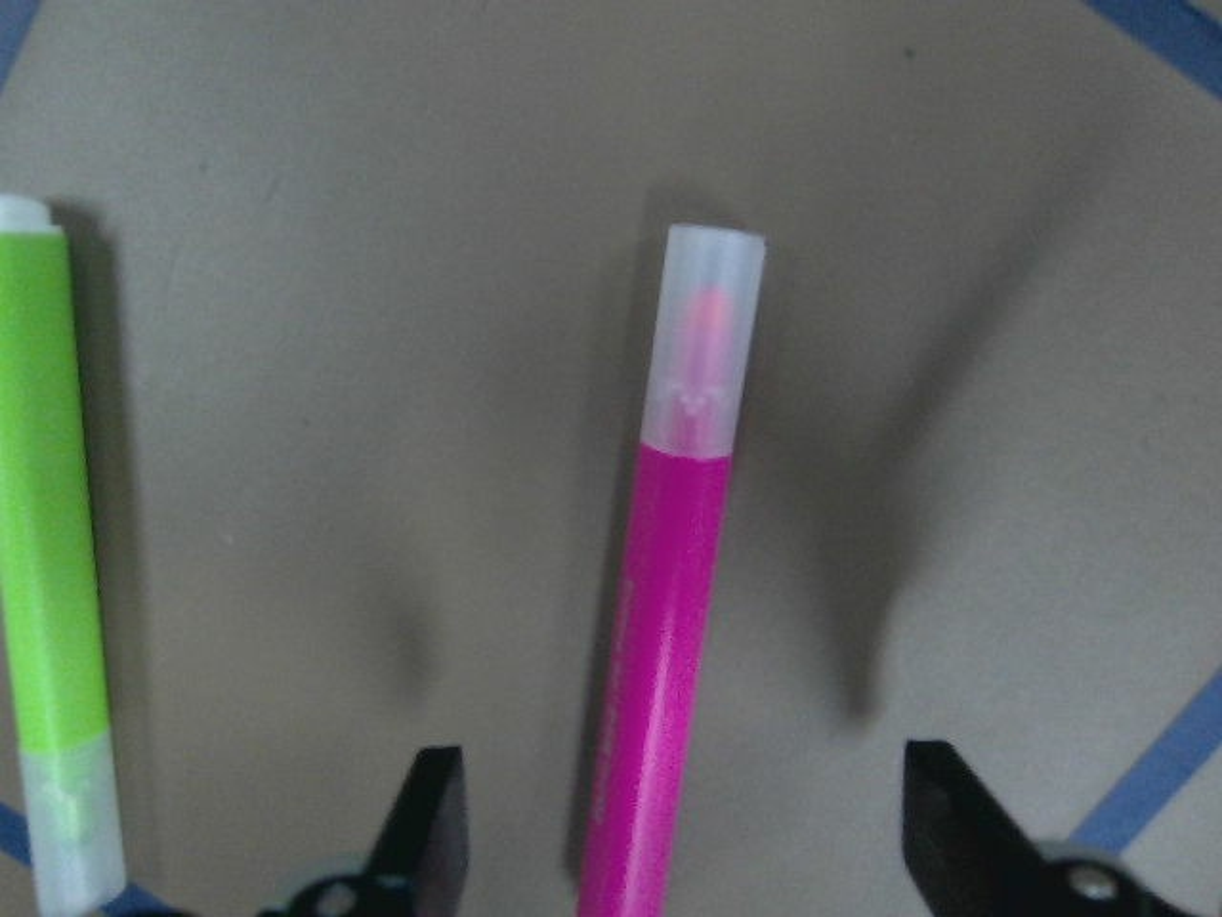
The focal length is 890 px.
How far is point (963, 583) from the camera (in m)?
0.153
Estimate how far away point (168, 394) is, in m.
0.158
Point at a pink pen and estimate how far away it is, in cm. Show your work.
Location: (711, 276)
Opposite edges: (622, 568), (711, 581)
Size in pixels = √((711 − 622)² + (581 − 568)²) = 90 px
True size ≈ 1.5 cm
Depth = focal length × true size / size in pixels = 890 × 1.5 / 90 = 14.8 cm
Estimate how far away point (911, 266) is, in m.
0.143
